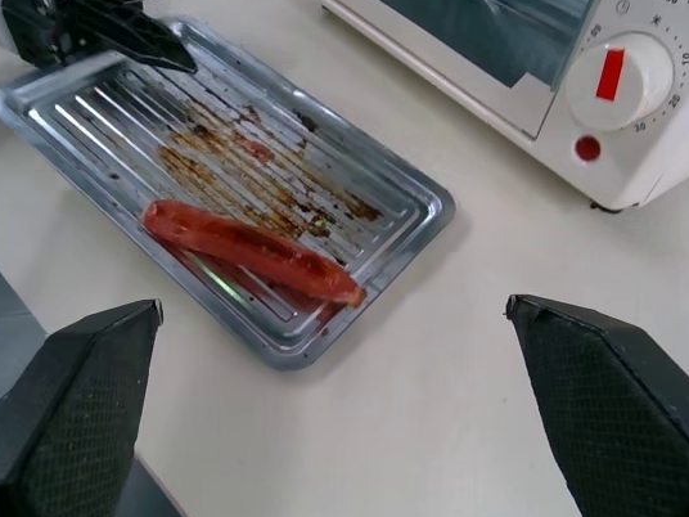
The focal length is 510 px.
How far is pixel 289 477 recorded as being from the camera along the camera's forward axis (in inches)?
8.40

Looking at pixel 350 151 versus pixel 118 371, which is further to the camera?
pixel 350 151

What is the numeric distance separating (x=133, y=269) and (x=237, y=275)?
0.059m

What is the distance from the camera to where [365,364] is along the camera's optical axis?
0.801ft

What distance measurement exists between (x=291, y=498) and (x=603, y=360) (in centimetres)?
17.0

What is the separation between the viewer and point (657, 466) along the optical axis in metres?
0.063

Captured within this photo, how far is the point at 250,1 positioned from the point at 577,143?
32.4cm

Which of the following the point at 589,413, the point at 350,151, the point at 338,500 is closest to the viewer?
the point at 589,413

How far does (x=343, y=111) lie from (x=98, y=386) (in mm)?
324

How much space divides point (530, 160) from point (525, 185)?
2.5 centimetres

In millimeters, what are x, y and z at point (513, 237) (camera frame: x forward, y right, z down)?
(298, 97, -12)

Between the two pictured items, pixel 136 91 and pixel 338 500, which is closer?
pixel 338 500

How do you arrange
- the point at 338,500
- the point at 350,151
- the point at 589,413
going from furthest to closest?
1. the point at 350,151
2. the point at 338,500
3. the point at 589,413

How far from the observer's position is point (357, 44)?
42.6cm

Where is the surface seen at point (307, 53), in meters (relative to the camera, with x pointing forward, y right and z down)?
(0.418, -0.030, -0.168)

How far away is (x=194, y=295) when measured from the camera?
257 millimetres

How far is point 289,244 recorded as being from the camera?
0.860 ft

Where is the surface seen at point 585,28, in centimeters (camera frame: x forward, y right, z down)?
(25.7, 11.8, -11.3)

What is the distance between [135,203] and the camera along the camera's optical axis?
0.944 feet

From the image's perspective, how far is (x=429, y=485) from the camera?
21.4 centimetres

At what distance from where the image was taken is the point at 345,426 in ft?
0.744

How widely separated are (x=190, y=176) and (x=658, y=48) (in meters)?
0.248

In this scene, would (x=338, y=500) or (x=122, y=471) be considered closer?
(x=122, y=471)
